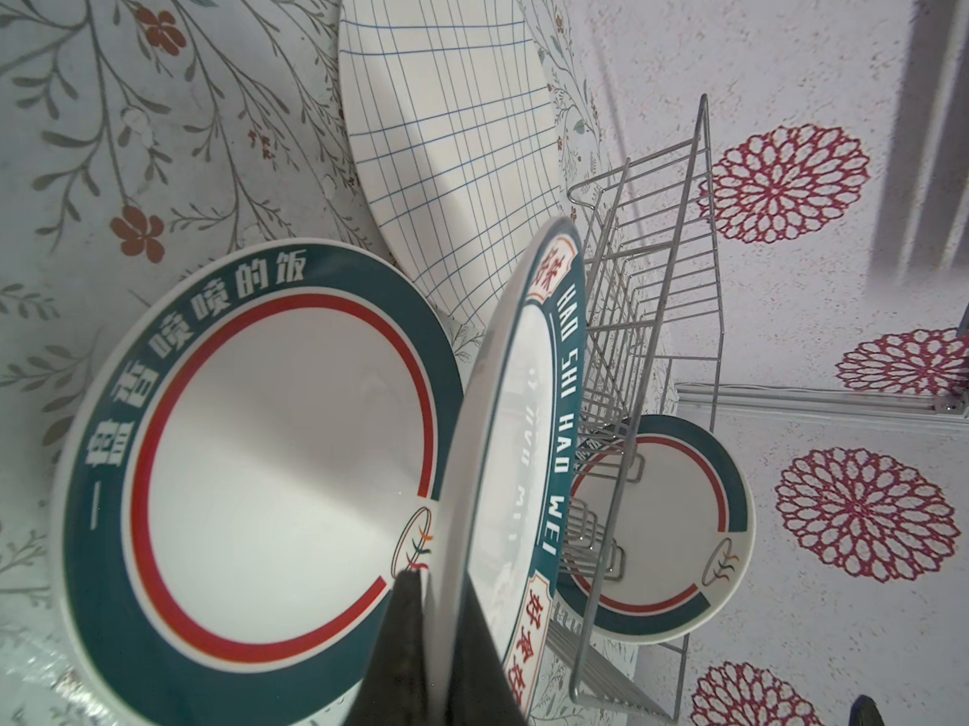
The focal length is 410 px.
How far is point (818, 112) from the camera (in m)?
0.45
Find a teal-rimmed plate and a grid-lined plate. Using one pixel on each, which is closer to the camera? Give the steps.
Teal-rimmed plate: at (686, 510), depth ~ 31.8 cm
Grid-lined plate: at (444, 86), depth ~ 27.6 cm
Compare the depths: 27.6 < 31.8
Closer: grid-lined plate
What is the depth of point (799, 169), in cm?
50.0
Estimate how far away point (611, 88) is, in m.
0.51
